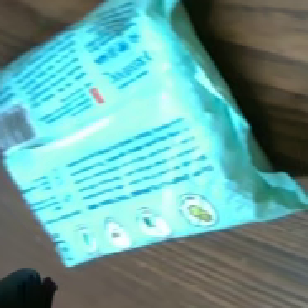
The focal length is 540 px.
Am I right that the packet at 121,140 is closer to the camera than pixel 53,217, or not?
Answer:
yes
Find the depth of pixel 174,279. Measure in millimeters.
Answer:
Its depth is about 217 millimeters.
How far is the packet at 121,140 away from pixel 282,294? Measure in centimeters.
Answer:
~7.5 centimeters
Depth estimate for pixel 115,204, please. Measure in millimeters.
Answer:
About 180 millimeters from the camera.
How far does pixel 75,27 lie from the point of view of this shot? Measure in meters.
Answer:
Looks like 0.170 meters.
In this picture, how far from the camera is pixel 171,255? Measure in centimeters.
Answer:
Approximately 21.2 centimeters.
